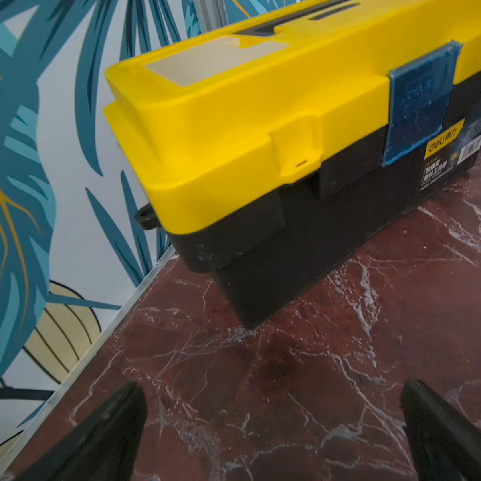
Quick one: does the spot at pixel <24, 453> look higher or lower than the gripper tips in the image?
Lower.
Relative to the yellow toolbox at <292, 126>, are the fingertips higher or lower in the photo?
Lower.
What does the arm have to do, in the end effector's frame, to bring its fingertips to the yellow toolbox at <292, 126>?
Right by 0.4 in, up by 2.9 in, forward by 3.4 in.
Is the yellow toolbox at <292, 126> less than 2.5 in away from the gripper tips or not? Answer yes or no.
No.
